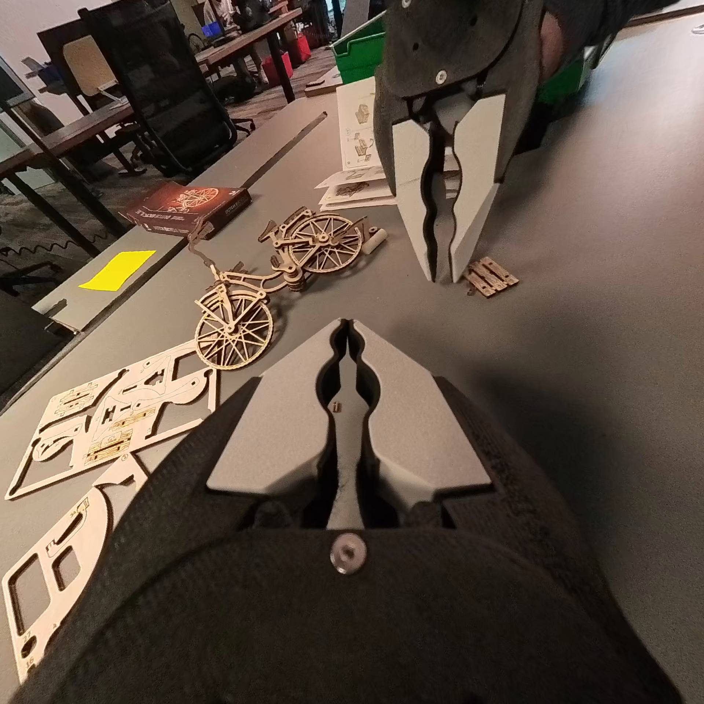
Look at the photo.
How long would a straight line from point 456,66 to point 388,126 be?
(A) 0.046 m (B) 0.085 m (C) 0.159 m
Answer: A
If I'm looking through this camera, how far away is point 486,64?
(A) 0.150 m (B) 0.105 m
Answer: A
From the camera, how far is the wooden bicycle model @ 278,274?
(A) 0.416 m (B) 0.257 m (C) 0.676 m
Answer: B
